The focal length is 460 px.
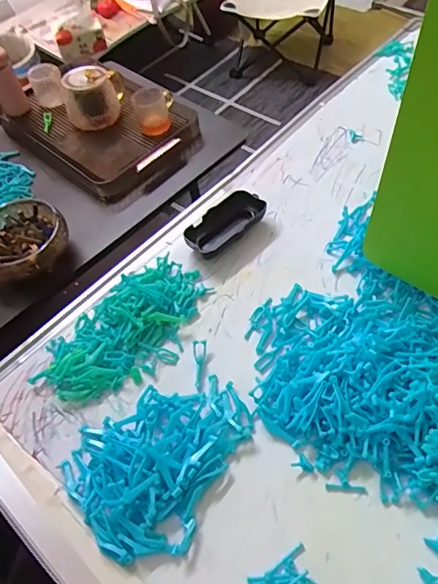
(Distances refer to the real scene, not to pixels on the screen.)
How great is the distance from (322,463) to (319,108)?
53.9 cm

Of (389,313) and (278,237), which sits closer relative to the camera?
(389,313)

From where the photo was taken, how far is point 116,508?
0.390 meters

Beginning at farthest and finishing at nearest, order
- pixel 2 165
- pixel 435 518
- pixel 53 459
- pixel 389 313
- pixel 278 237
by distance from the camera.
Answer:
pixel 2 165 → pixel 278 237 → pixel 389 313 → pixel 53 459 → pixel 435 518

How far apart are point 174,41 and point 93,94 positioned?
993mm

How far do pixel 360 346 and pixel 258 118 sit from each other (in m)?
1.265

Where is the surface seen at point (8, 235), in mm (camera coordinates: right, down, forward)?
(-327, -88, 723)

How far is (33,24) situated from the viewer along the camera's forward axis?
1504 mm

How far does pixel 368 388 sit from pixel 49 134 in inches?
29.65

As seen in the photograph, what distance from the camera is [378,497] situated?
39.5cm

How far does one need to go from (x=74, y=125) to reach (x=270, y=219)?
0.500m

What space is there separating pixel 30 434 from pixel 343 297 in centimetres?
35.0

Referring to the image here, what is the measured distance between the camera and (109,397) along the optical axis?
47.0 cm

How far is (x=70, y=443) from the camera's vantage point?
1.487 ft

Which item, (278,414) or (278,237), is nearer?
(278,414)

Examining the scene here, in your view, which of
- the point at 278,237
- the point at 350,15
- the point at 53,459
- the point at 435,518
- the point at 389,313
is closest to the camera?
the point at 435,518

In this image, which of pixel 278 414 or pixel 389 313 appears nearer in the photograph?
pixel 278 414

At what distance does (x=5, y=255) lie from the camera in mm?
713

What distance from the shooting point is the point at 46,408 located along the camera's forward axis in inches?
18.50

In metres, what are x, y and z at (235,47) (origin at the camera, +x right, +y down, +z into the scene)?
(0.066, -0.986, 1.864)

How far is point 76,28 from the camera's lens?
132.5 cm

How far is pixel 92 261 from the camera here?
761 mm

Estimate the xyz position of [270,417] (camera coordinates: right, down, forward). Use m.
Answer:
(0.048, 0.118, 0.438)
